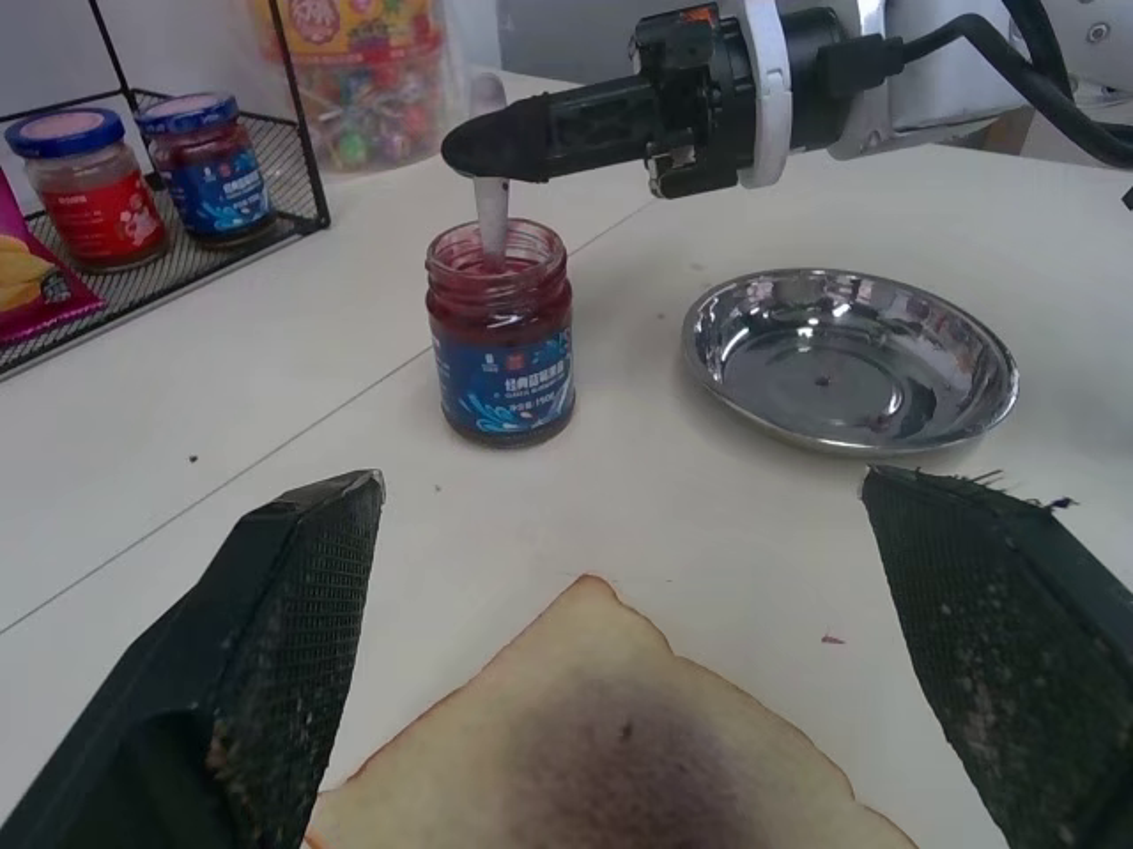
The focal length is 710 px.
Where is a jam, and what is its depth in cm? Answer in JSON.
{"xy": [498, 319], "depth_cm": 25.2}
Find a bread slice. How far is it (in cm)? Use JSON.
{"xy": [592, 738], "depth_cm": 18.5}
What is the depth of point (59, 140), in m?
0.377
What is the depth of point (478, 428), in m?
0.286
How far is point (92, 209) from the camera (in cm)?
39.9
